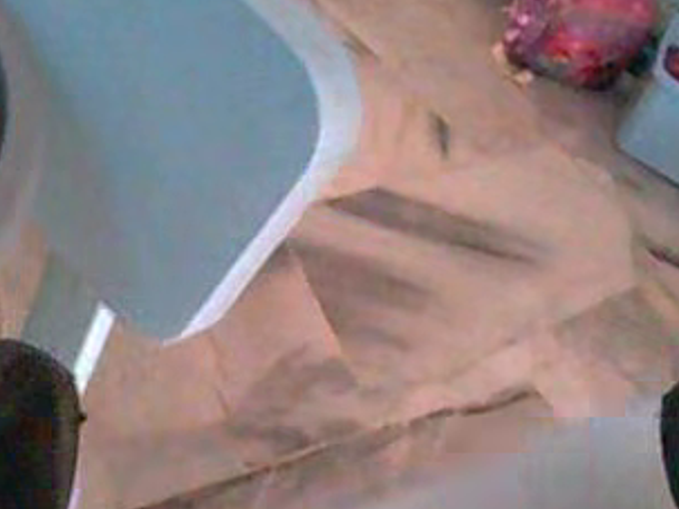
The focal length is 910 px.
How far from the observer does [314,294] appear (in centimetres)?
122.8

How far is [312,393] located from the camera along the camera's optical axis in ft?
3.654

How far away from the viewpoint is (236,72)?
1.286ft

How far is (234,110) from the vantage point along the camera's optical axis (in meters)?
0.398

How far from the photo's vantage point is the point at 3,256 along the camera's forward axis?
1.040 ft

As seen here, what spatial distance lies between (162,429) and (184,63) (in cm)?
67.3

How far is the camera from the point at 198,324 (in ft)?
1.493

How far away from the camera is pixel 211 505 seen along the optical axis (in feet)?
3.161

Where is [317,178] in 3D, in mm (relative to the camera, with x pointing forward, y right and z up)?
(391, -10, 32)

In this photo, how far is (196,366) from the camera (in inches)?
42.42

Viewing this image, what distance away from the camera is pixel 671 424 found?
0.103 metres

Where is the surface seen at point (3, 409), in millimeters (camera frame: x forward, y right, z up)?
(81, -31, -14)

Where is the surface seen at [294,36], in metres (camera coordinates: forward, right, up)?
(0.376, -0.019, 0.088)

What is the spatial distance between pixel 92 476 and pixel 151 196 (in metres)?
0.585
